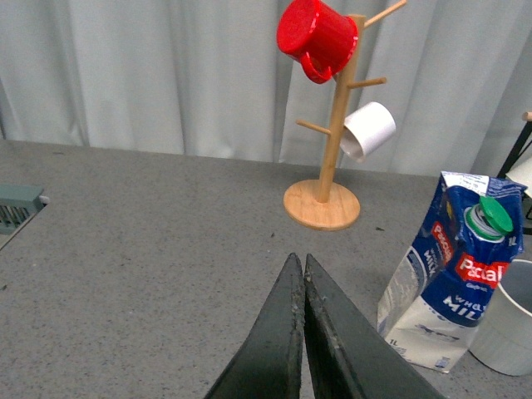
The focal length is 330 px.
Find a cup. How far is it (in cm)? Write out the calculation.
Pixel: (317, 36)
Edges: (282, 16), (347, 60)
Size in the image = √((347 − 282)² + (60 − 16)²) = 78 px
Real size ≈ 9.1 cm
Depth = focal length × real size ÷ size in the image = 330 × 9.1 ÷ 78 = 38.5 cm
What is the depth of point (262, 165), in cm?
66.7
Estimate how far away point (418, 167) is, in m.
0.669
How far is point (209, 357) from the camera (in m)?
0.343
